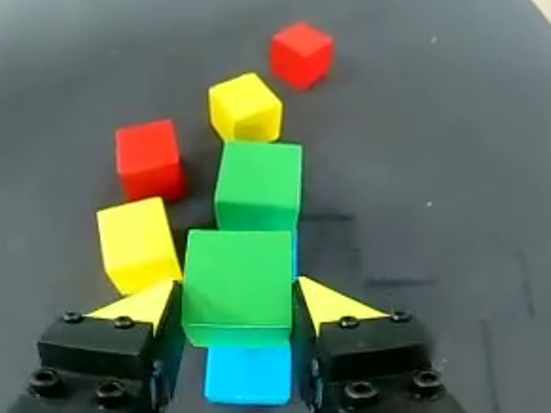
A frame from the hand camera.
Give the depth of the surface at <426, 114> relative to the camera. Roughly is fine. Along the camera's viewing axis, the surface at <426, 114> is 0.25 m out.
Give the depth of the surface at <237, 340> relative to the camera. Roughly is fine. Along the camera's viewing axis, the surface at <237, 340> is 0.11 m out.
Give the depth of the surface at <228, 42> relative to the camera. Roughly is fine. Along the camera's viewing axis, the surface at <228, 42> is 0.29 m out.
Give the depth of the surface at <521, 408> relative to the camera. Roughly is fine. Along the camera's viewing axis, the surface at <521, 408> is 0.15 m out.
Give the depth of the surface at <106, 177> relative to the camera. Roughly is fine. Along the camera's viewing axis, the surface at <106, 177> is 0.21 m out.
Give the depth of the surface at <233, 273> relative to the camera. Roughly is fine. Along the camera's viewing axis, the surface at <233, 273> is 0.11 m out.
